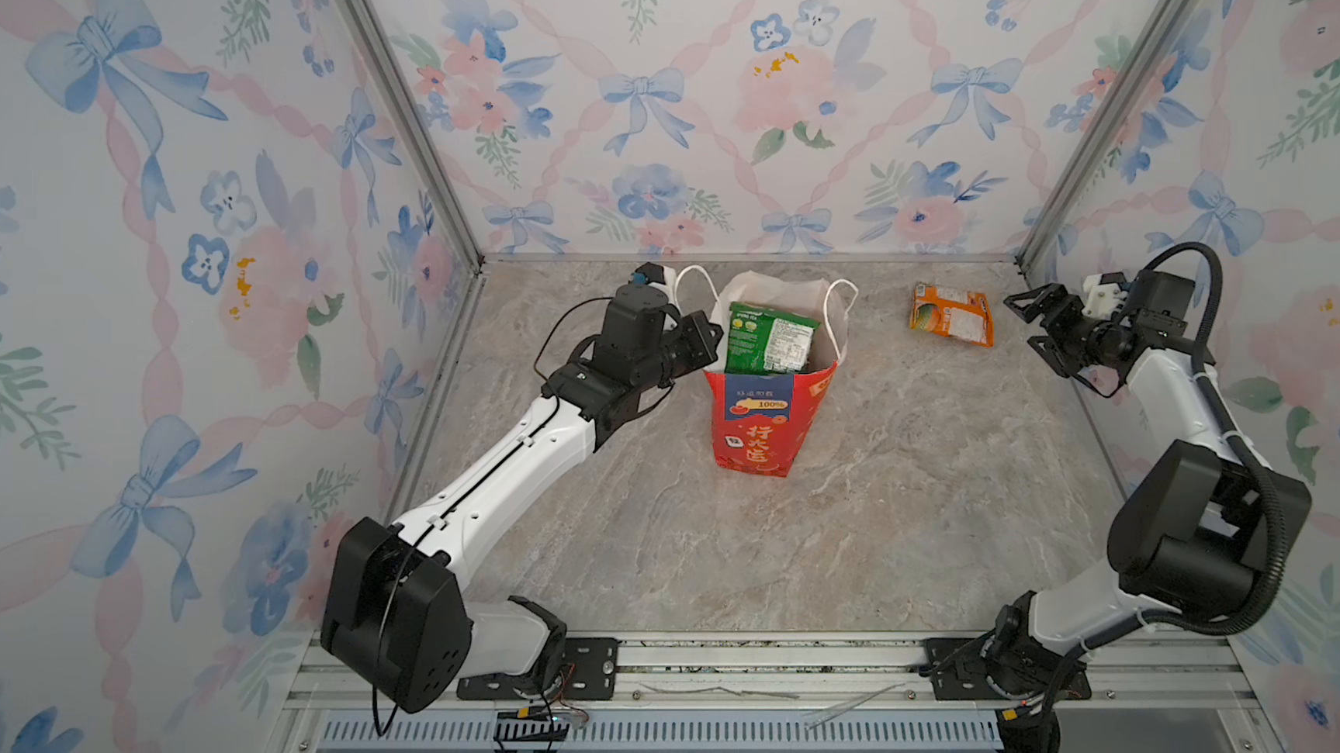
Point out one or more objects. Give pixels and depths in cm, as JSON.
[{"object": "aluminium base rail", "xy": [680, 692], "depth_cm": 74.0}]
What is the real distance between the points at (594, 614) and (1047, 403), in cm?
82.0
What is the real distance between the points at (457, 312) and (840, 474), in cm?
82.4
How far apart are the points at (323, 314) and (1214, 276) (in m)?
1.092
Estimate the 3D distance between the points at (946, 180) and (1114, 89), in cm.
29.3
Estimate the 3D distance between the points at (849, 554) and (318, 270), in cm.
84.2
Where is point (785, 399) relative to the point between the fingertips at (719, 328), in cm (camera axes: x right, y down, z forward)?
8.8, 9.5, -2.8
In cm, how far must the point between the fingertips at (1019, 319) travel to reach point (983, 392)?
19.3
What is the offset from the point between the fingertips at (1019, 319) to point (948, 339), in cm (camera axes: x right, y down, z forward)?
-2.8, 3.9, 20.2
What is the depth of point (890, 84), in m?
0.980
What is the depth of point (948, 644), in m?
0.767
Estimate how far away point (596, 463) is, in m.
0.940
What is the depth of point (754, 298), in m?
0.881
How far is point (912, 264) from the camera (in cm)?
122.6
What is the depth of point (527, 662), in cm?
62.6
